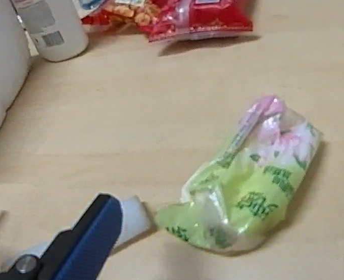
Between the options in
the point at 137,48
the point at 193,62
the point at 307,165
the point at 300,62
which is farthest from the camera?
the point at 137,48

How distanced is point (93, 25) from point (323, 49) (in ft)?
0.80

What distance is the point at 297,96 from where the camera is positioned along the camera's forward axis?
19.2 centimetres

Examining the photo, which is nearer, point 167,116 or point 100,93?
point 167,116

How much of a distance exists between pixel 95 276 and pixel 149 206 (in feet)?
0.27

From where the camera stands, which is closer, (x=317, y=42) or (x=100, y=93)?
(x=317, y=42)

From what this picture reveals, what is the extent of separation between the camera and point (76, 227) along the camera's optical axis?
3.81 inches

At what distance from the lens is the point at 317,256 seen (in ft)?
0.41

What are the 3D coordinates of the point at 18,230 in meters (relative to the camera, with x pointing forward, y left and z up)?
(0.194, 0.111, -0.064)

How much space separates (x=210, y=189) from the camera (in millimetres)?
139

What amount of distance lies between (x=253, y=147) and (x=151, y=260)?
79 mm

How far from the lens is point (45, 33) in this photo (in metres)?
0.30

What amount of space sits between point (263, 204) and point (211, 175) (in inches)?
1.19

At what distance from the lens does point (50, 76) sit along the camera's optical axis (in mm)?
315

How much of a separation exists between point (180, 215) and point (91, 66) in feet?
0.67

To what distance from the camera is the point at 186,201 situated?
0.517 feet

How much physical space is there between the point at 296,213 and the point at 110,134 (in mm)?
140

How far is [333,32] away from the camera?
0.737 feet

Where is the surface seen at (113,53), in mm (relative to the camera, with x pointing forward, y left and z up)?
(302, 62, 85)

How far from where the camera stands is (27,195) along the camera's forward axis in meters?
0.21

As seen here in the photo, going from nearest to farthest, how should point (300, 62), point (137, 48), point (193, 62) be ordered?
1. point (300, 62)
2. point (193, 62)
3. point (137, 48)

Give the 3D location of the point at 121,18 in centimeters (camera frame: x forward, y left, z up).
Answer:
(30.5, 5.7, 12.3)

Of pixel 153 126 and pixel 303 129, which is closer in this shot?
pixel 303 129
